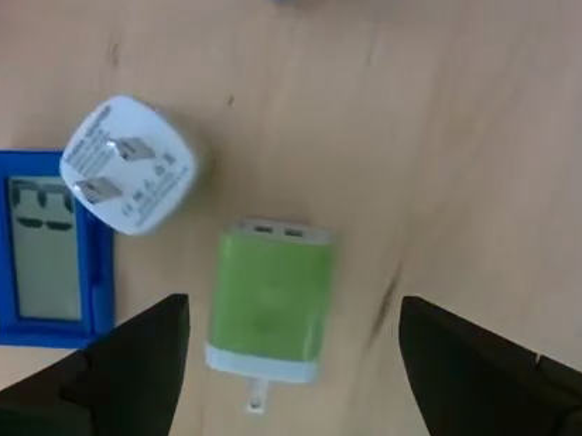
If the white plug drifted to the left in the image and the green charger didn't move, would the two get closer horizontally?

no

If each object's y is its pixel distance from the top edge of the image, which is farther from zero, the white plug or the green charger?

the green charger

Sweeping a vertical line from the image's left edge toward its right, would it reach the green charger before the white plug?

no

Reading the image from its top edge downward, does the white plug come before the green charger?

yes

